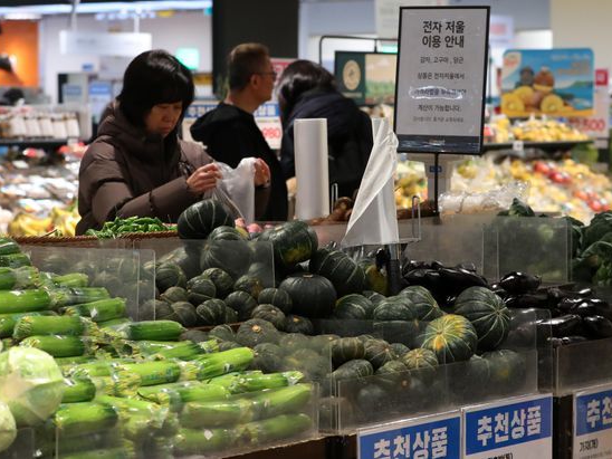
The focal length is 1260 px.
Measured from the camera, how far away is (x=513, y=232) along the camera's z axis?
4097 millimetres

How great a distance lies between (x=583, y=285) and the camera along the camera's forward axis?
13.6 feet

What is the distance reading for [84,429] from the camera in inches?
83.3

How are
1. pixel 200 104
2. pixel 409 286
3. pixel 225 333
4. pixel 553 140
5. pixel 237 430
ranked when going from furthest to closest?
pixel 553 140
pixel 200 104
pixel 409 286
pixel 225 333
pixel 237 430

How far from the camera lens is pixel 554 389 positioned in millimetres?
3189

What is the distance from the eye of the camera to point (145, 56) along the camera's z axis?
4588 millimetres

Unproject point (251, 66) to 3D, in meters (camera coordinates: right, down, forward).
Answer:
(-0.26, -0.78, 6.00)

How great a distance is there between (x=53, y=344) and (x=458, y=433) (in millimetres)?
962

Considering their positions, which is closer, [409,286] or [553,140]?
[409,286]

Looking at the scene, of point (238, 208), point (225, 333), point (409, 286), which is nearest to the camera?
point (225, 333)

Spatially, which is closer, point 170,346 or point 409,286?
point 170,346

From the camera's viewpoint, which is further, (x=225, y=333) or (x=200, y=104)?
(x=200, y=104)

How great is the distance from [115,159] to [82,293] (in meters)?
1.91

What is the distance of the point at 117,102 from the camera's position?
471 centimetres

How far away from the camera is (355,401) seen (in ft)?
8.75

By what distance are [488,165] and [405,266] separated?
5755 millimetres

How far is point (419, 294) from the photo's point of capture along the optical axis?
3.21 m

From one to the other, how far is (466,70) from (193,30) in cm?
2312

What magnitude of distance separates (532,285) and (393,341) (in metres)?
0.78

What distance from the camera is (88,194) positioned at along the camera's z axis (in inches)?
183

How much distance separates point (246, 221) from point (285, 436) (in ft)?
6.76

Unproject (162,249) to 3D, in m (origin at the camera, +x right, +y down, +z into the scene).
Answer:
(-0.39, 0.06, 3.43)

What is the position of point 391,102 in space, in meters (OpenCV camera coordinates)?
(0.62, -0.93, 9.15)
